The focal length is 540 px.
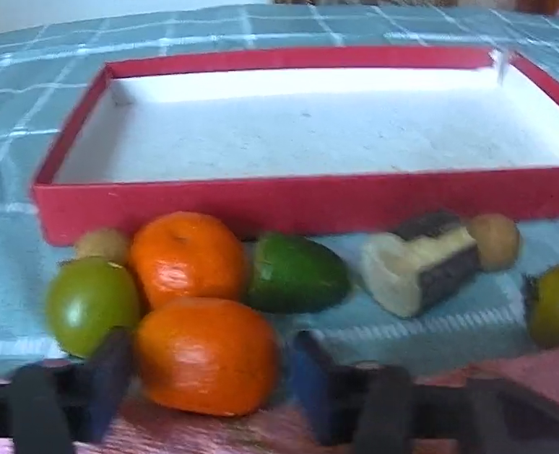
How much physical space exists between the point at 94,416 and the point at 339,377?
0.161ft

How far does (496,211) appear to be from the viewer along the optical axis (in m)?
0.24

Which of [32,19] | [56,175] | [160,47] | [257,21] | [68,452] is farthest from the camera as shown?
[32,19]

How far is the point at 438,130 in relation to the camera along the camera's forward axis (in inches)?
13.48

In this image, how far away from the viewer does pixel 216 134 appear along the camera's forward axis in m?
0.34

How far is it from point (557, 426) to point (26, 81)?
500mm

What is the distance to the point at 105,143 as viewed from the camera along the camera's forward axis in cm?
32.9

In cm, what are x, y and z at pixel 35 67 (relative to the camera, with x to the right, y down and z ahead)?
(-24.6, -16.3, 49.2)

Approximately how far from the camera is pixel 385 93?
1.277 ft

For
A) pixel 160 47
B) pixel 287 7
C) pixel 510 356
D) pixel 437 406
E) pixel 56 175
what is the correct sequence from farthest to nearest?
pixel 287 7 → pixel 160 47 → pixel 56 175 → pixel 510 356 → pixel 437 406

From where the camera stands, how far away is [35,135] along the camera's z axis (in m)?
0.35

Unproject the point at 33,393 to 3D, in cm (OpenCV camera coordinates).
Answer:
(-4.3, 3.0, 8.5)

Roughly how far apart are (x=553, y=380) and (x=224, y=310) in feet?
0.34

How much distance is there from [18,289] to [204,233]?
9.2 centimetres

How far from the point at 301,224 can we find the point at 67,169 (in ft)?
0.43

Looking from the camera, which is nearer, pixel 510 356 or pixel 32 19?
pixel 510 356

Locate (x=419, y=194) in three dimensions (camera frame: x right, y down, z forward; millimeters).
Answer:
(62, -14, 233)

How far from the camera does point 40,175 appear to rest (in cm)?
23.2

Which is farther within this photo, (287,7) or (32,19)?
(32,19)

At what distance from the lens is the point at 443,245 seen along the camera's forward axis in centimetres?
19.5

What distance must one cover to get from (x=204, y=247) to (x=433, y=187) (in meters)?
0.11

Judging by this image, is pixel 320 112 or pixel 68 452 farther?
pixel 320 112

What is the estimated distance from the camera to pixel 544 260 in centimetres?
23.1
